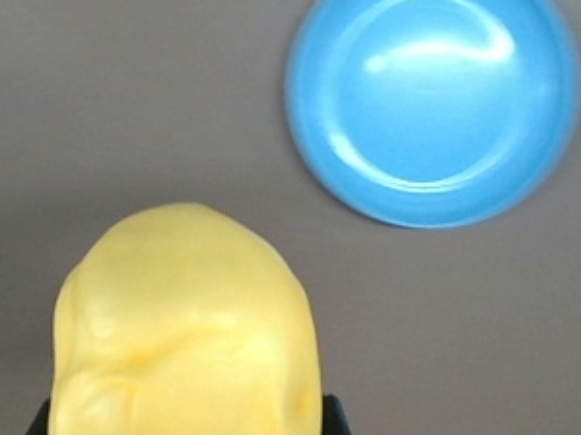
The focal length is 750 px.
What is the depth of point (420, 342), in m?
0.568
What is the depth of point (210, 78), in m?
0.564
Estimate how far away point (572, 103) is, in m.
0.528
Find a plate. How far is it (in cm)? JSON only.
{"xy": [434, 76], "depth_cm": 54.6}
